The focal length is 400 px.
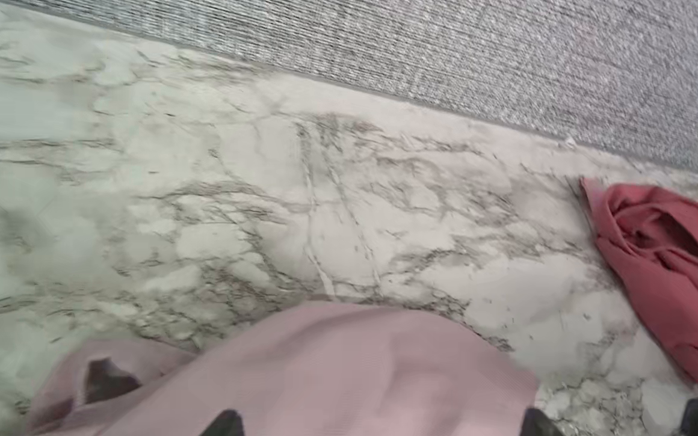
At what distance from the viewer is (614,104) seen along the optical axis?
2.002 feet

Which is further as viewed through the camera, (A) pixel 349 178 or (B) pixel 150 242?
(A) pixel 349 178

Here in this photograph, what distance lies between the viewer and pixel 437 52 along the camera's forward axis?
541 mm

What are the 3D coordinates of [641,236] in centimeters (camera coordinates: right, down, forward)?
(35.4, 2.1, 46.1)

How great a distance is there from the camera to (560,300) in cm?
42.3

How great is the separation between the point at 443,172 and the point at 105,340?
0.37 m

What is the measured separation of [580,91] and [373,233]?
42.8 cm

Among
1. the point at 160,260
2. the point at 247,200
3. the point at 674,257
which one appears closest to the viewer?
the point at 160,260

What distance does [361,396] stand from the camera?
0.28 m

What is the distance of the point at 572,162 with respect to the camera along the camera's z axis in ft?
1.90

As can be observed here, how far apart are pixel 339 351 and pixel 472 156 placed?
1.083ft

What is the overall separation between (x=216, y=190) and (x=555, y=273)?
370 mm

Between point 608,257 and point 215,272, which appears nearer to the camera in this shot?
point 215,272

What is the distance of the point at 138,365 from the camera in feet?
0.90

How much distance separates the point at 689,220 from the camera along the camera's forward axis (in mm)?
416

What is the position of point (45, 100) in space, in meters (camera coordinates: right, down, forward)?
(-0.279, -0.102, 0.391)

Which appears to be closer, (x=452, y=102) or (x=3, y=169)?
(x=3, y=169)

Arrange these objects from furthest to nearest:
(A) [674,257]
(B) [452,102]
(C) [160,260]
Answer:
(B) [452,102] > (A) [674,257] > (C) [160,260]

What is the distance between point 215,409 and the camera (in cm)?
24.5

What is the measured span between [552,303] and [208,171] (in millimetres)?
373

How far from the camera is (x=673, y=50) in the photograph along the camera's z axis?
54.4 centimetres

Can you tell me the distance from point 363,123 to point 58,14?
0.35 meters

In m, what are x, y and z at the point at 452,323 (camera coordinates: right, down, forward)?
(0.093, 0.087, 0.353)
